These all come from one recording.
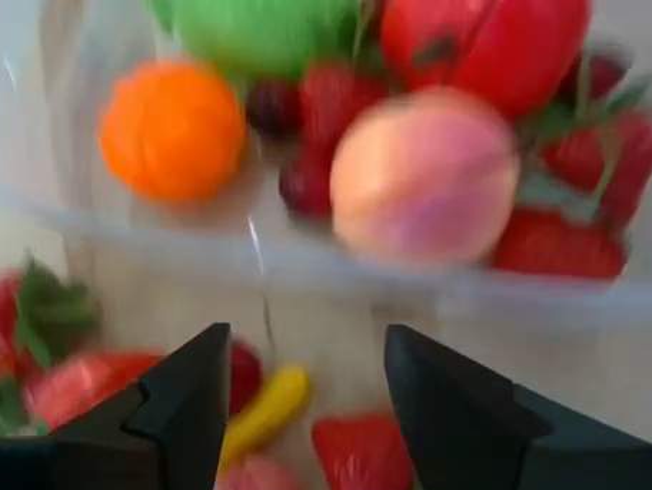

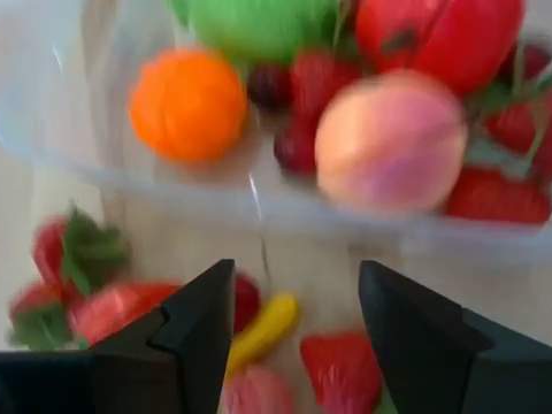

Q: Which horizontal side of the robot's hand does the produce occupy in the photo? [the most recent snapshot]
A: left
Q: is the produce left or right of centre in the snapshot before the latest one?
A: left
